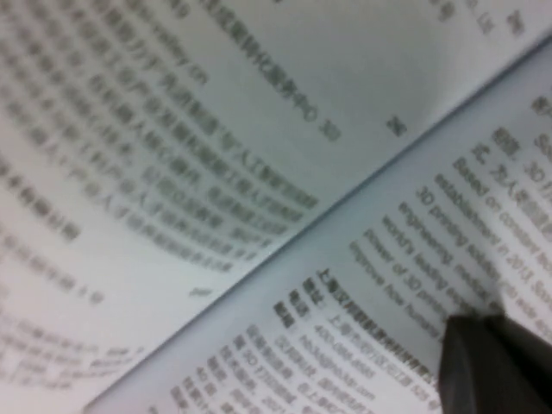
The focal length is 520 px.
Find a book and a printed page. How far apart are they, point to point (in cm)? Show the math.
Book: pixel (304, 246), depth ≈ 11.7 cm
Printed page: pixel (334, 328), depth ≈ 11.9 cm
Gap across the image ≈ 2.0 cm
Depth gap = 11.9 − 11.7 = 0.2 cm
Straight-line distance = √(gap across the image² + depth gap²) = √(2.0² + 0.2²) = 2.0 cm
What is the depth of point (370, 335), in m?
0.12
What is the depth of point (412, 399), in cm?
12.2
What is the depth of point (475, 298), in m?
0.12
